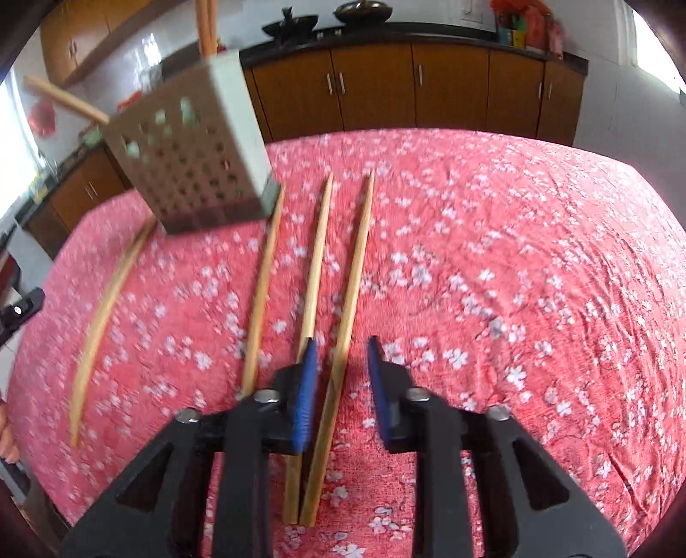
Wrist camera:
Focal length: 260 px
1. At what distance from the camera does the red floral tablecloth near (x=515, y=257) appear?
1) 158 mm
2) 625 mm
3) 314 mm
1)
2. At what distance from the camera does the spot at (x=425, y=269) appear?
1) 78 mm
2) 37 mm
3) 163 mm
3)
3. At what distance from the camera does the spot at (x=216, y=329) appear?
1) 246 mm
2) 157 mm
2)
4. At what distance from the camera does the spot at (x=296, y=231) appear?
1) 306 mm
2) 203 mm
2)
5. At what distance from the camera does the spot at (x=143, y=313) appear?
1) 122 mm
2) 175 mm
2)
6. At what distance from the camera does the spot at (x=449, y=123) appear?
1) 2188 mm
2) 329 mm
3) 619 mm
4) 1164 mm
4)
